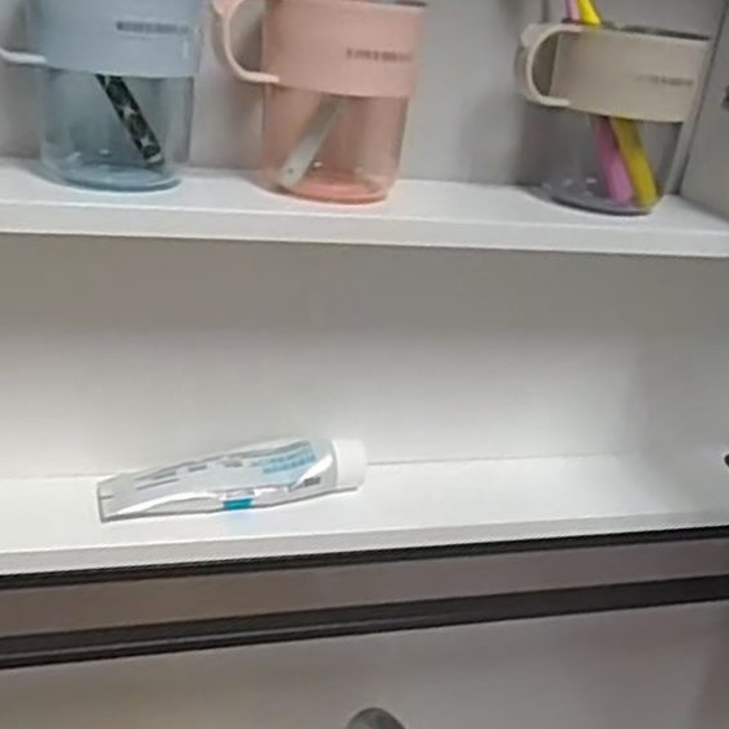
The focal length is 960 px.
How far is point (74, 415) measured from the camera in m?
0.637

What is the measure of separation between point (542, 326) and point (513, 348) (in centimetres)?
2.6

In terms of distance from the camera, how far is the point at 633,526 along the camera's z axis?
0.631 metres

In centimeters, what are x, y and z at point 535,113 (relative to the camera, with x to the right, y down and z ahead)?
(10.4, -15.2, 60.2)

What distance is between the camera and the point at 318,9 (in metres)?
0.488

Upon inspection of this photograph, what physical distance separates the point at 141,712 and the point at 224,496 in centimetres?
36.4

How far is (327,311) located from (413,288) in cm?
6.5

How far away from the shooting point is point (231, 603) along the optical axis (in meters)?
0.721

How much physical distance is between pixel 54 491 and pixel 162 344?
0.426 feet

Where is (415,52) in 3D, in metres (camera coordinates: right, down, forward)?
(0.026, -0.159, 0.504)

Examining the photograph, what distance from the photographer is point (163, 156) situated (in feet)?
1.745

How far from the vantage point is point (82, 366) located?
0.637 metres

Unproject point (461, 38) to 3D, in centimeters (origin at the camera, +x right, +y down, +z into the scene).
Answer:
(5.8, -19.5, 59.4)

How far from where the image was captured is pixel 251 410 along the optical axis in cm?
68.6

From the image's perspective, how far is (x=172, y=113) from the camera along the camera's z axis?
0.526 m

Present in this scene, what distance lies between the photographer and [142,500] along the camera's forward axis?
56.8cm

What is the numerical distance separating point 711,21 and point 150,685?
687mm
